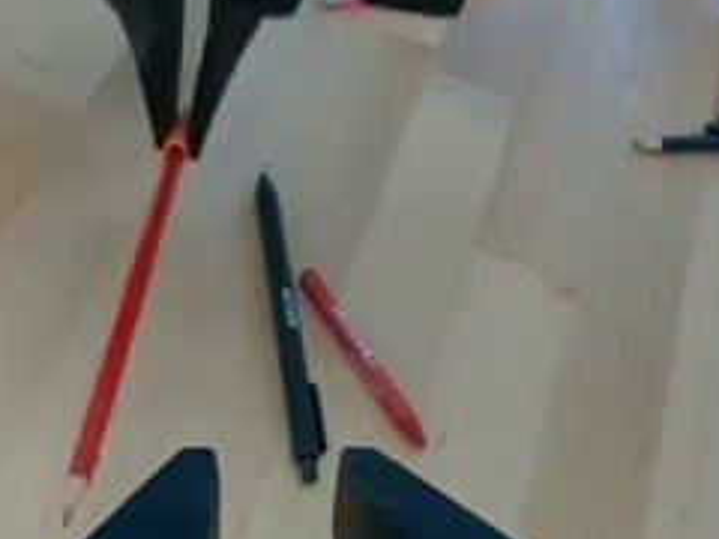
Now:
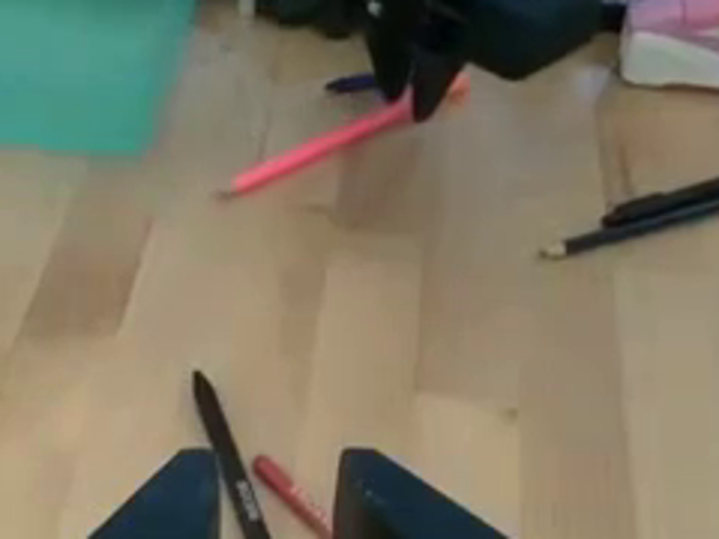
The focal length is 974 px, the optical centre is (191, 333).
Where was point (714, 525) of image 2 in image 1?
out of view
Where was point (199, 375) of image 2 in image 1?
[265, 178]
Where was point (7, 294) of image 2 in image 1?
[88, 56]
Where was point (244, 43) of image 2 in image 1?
out of view
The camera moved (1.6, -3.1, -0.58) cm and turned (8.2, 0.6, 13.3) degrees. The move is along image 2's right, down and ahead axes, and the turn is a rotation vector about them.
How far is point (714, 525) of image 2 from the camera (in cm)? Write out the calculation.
Match in image 1: out of view, so can't triangulate
Depth ≈ 39.7 cm
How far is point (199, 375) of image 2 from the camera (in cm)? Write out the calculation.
Match in image 1: (265, 178)
Lens distortion: small
Without the rotation = (265, 178) rotated by (-8.2, -0.6, -13.3) degrees = (233, 306)
Disparity in y = 306 − 375 = -69 px
Pixels from centre = 306 − 333 = -27 px
Depth = (focal length × move down − pixels from centre × move ahead) / disparity = (974 × (-3.1) − (-27) × (-0.58)) / (-69) = (-3019.4 − 15.66) / (-69) = -3035.06 / (-69) = 44.0 cm
